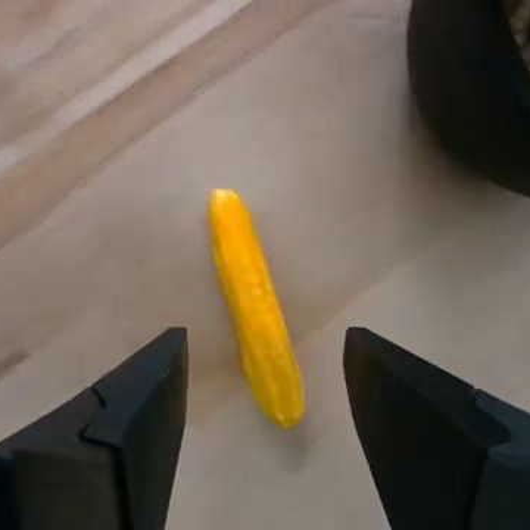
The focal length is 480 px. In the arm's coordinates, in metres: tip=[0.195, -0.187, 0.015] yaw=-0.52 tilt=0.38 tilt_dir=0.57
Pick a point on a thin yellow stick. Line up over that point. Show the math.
Thin yellow stick: at (255, 306)
Going straight down, the gripper lands at: (257, 339)
Offset right in the image: about -0.001 m
Offset up in the image: about 0.009 m
Image right, in the arm's axes = (cos(yaw), sin(yaw)) = (cos(-0.52), sin(-0.52)) = (0.868, -0.497)
Image up, in the arm's axes = (-sin(yaw), cos(yaw)) = (0.497, 0.868)
Move = offset right * image right + offset up * image up = -0.001 * (0.868, -0.497) + 0.009 * (0.497, 0.868) = (0.004, 0.008) m
New position = tip + move = (0.195, -0.187) + (0.004, 0.008) = (0.199, -0.179) m
Distance to move = sqrt(0.004^2 + 0.008^2) = 0.009 m
Lined up already (within 0.02 m)? 0.009 < 0.02, so yes
